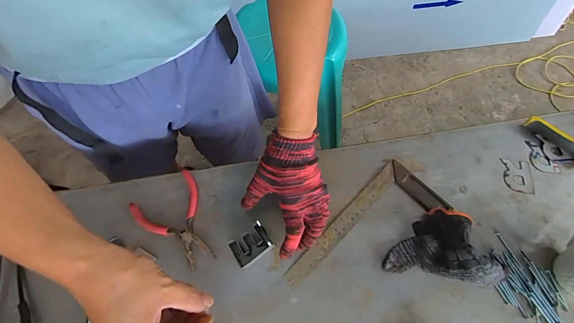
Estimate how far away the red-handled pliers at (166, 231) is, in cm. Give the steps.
Opposite edges: (181, 168), (193, 269)
Physical size parallel to the image plane ≈ 15.4 cm
Size in pixels = √((193 − 181)² + (269 − 168)²) = 102 px
Focal length ≈ 310 px
Depth = focal length × physical size ÷ size in pixels = 310 × 15.4 ÷ 102 = 46.8 cm
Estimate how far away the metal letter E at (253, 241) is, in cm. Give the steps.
Opposite edges: (234, 257), (267, 232)
Physical size parallel to the image plane ≈ 5.9 cm
Size in pixels = √((267 − 234)² + (257 − 232)²) = 41 px
Depth = focal length × physical size ÷ size in pixels = 310 × 5.9 ÷ 41 = 44.6 cm
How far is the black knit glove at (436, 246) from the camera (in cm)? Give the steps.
Opposite edges: (384, 257), (505, 275)
Physical size parallel to the image plane ≈ 17.1 cm
Size in pixels = √((505 − 384)² + (275 − 257)²) = 122 px
Depth = focal length × physical size ÷ size in pixels = 310 × 17.1 ÷ 122 = 43.5 cm
